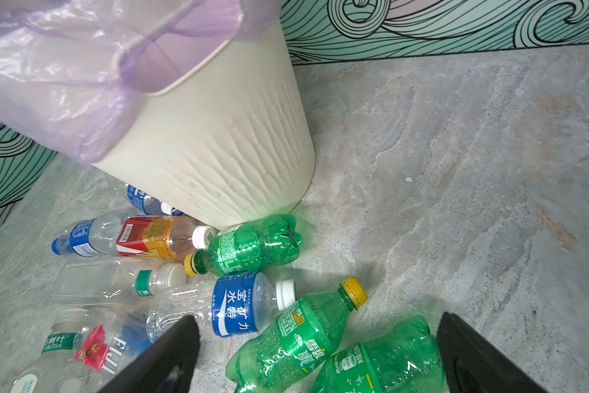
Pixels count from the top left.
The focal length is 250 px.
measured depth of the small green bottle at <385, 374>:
223 millimetres
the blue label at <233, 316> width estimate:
45 millimetres
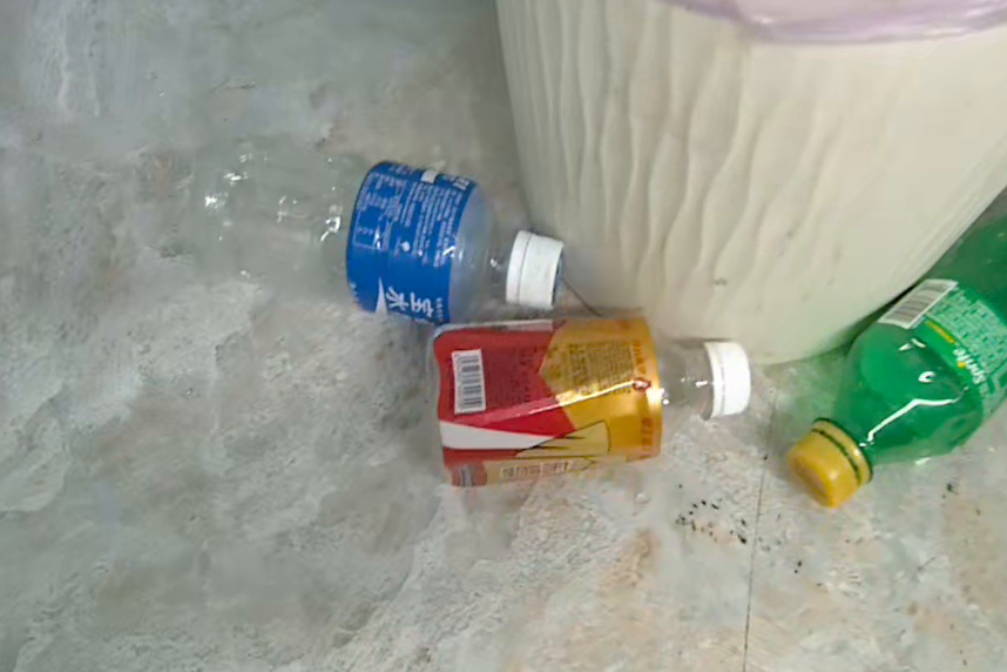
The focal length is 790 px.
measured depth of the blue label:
332 millimetres
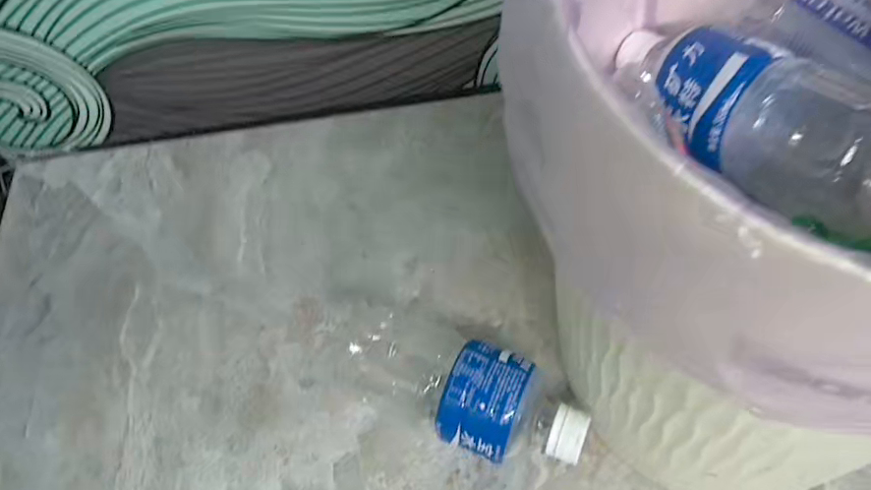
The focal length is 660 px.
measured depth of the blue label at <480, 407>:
394 millimetres
